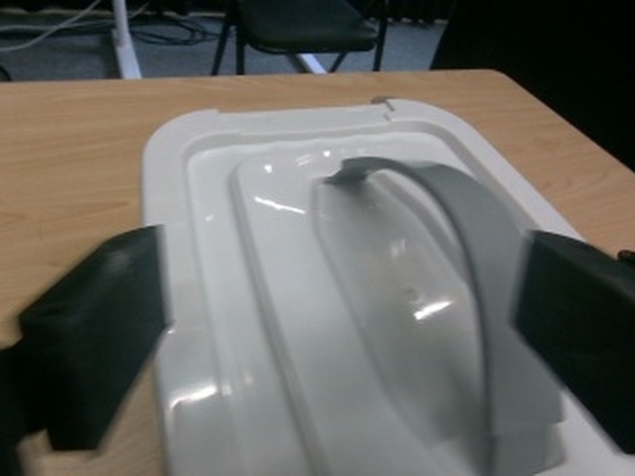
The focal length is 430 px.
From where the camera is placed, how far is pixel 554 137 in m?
0.546

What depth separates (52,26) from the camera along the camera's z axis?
1.672m

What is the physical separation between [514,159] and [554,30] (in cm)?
64.8

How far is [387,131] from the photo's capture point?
0.241m

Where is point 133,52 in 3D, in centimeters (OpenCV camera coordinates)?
(-71.6, -72.3, 164.5)

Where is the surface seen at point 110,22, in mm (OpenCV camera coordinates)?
(-864, -897, 1751)

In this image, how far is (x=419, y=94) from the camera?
56.0 cm

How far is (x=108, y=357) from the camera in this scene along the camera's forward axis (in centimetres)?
7.1

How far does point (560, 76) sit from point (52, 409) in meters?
1.111

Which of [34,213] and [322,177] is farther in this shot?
[34,213]

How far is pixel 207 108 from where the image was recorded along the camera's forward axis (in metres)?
0.449

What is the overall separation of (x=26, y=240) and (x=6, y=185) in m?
0.065

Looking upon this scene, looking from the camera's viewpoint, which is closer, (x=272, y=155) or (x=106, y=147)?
(x=272, y=155)

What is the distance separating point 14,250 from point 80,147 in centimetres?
12.1

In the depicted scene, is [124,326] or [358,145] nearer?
[124,326]

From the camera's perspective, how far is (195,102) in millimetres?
453

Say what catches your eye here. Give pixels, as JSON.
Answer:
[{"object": "lid", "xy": [219, 258]}]

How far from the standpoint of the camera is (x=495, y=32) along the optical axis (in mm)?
1085
